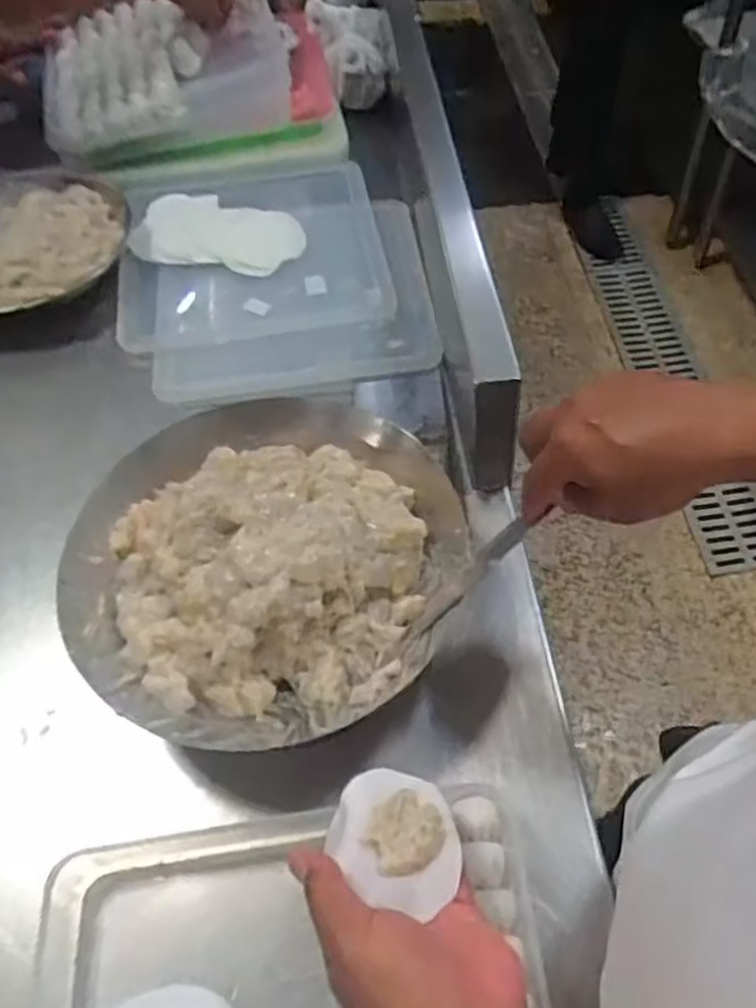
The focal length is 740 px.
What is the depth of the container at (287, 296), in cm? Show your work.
Endpoints: (119, 279), (382, 242)
Real span ≈ 31.1 cm
Span in the image = √((382 - 119)² + (279 - 242)²) = 266 px
Depth = focal length × real span / span in the image = 740 × 31.1 / 266 = 86.5 cm
